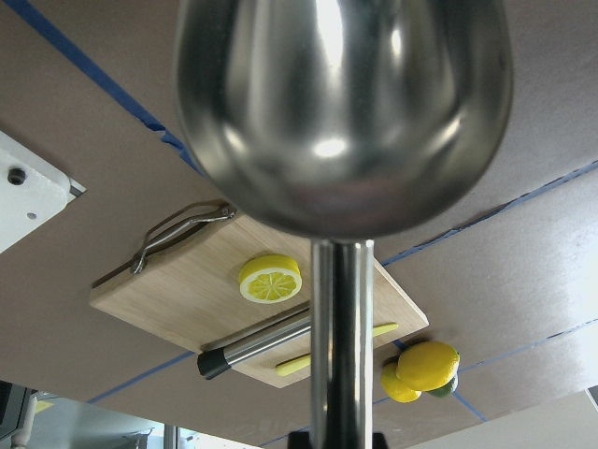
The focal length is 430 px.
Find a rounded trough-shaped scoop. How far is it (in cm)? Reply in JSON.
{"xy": [343, 119], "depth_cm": 8.3}
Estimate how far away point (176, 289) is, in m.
0.413
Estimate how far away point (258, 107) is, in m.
0.085
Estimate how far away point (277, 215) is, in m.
0.097
